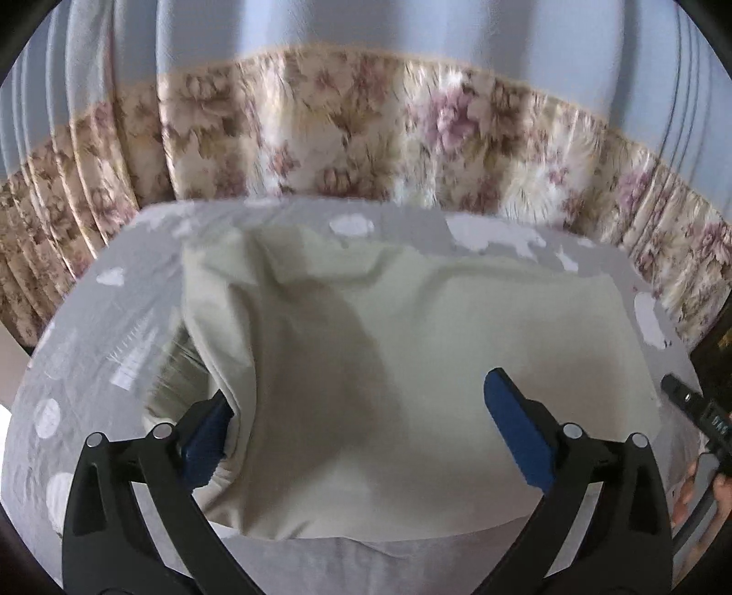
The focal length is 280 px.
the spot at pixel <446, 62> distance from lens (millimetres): 307
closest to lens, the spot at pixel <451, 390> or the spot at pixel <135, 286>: spot at pixel <451, 390>
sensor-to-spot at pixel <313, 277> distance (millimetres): 209
